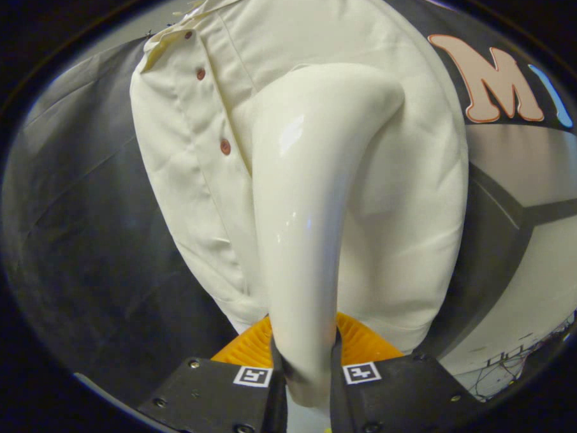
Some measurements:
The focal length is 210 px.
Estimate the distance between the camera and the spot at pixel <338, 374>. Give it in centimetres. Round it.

6 centimeters.

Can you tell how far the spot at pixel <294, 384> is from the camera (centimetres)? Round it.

8 centimeters.

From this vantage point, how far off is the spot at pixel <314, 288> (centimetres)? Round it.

8 centimeters.

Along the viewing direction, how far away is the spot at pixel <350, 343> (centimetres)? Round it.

9 centimeters.

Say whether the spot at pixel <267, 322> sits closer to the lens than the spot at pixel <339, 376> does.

No.

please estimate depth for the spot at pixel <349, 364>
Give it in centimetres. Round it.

7 centimeters.

